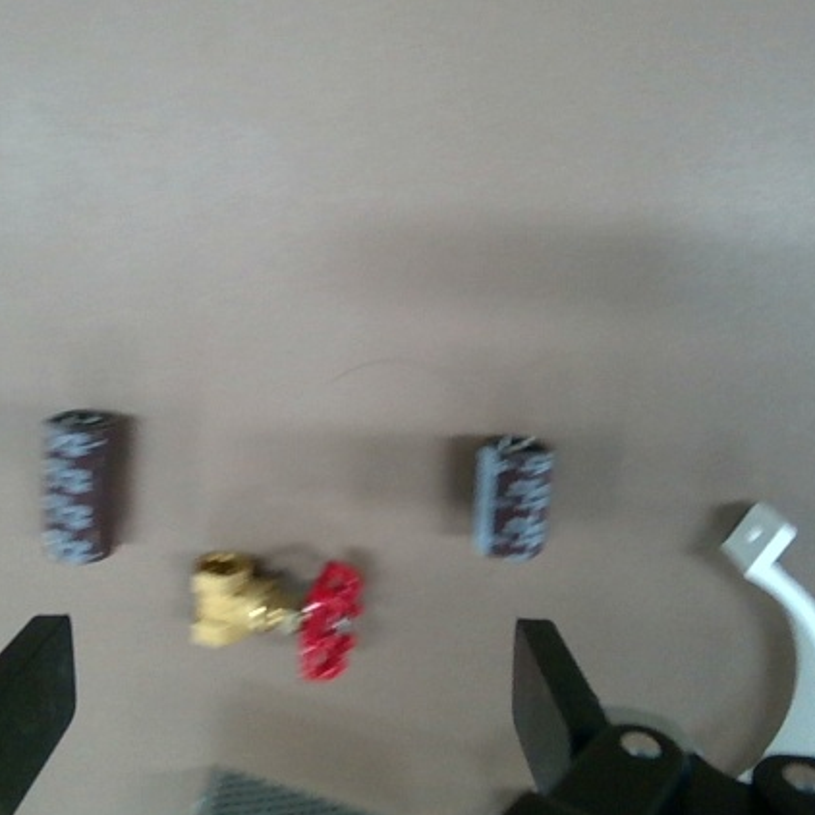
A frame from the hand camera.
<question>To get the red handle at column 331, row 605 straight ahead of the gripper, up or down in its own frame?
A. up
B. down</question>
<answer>B</answer>
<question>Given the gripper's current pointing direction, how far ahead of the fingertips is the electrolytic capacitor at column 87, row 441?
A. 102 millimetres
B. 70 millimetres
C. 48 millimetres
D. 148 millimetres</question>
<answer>D</answer>
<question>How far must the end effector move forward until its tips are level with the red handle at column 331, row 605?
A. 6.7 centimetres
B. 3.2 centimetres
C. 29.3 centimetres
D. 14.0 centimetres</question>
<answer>D</answer>
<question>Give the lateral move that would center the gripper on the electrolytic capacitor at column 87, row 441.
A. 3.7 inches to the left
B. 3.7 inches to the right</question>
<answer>A</answer>
